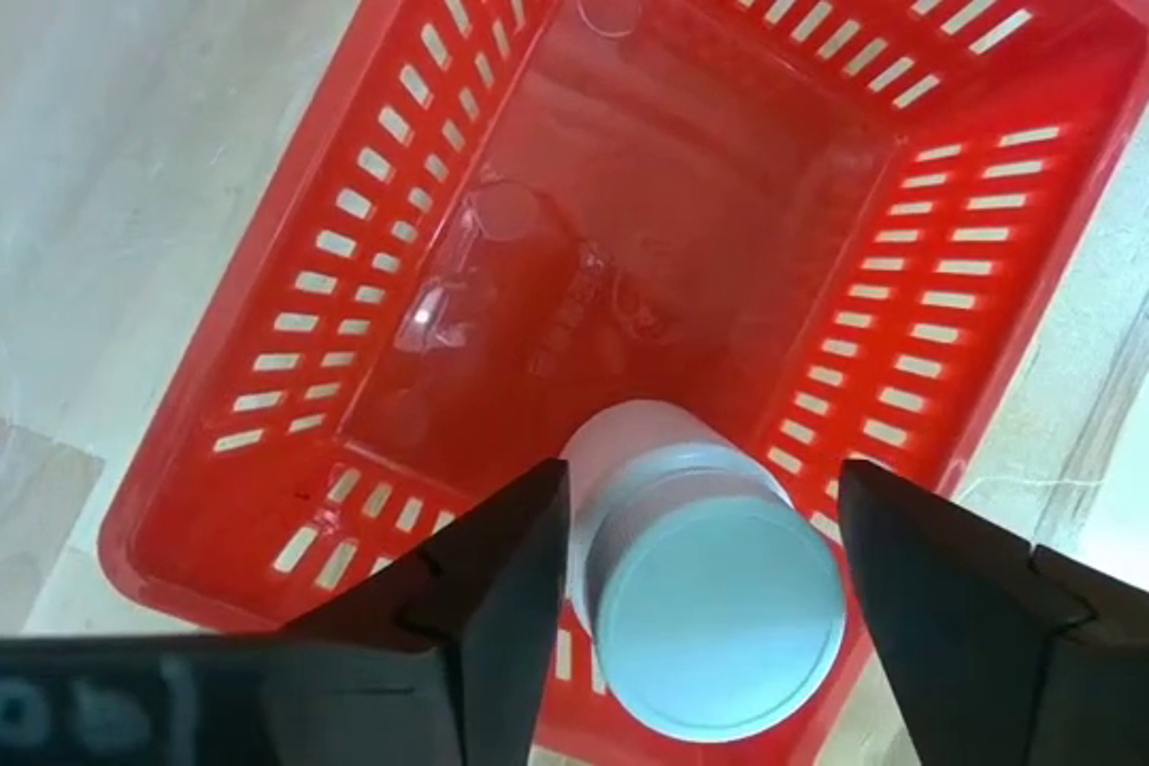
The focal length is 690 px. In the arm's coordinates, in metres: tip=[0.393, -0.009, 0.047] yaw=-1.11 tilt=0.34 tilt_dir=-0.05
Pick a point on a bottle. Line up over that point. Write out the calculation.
Bottle: pixel (705, 575)
Where the gripper would land: (721, 499)
Offset right in the picture ≈ -0.005 m
Offset up in the picture ≈ -0.009 m
Picture right, in the arm's axes = (cos(yaw), sin(yaw)) = (cos(-1.11), sin(-1.11)) = (0.445, -0.896)
Picture up, in the arm's axes = (-sin(yaw), cos(yaw)) = (0.896, 0.445)
Move = offset right * picture right + offset up * picture up = -0.005 * (0.445, -0.896) + (-0.009) * (0.896, 0.445) = (-0.010, 0.000) m
Goal = tip + move = (0.393, -0.009) + (-0.010, 0.000) = (0.383, -0.009) m
Distance to move = sqrt((-0.010)^2 + 0.000^2) = 0.010 m
Lined up before the move (within 0.02 m)? 0.010 < 0.02, so yes
